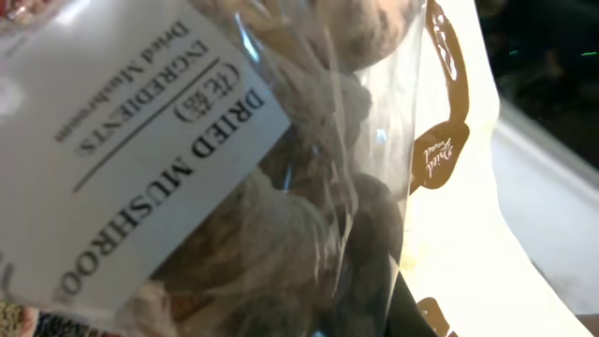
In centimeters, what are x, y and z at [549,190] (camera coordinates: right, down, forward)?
(40.9, 3.6, 49.6)

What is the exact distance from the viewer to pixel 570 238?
1.920 feet

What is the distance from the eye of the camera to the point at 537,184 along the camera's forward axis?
0.490 metres

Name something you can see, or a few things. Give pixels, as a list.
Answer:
- dried mushroom packet (188, 188)

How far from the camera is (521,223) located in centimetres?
57.9

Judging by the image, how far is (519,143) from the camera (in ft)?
1.462

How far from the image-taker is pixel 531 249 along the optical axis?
64.5 cm

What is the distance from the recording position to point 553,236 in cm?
59.1

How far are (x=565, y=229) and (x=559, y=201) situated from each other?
0.334ft

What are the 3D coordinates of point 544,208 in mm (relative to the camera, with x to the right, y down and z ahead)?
(428, 70, 532)

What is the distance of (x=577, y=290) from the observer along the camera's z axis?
74.8 cm

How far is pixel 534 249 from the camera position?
64.3cm
